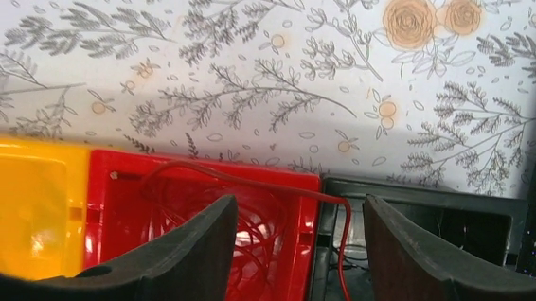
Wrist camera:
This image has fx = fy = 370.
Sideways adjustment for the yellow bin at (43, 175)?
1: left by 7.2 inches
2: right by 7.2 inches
1

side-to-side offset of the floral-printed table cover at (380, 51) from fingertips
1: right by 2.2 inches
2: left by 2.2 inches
1

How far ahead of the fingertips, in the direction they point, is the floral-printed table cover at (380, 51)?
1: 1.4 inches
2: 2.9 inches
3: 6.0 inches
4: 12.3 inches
3

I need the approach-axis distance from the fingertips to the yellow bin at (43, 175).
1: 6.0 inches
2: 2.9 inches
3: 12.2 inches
2

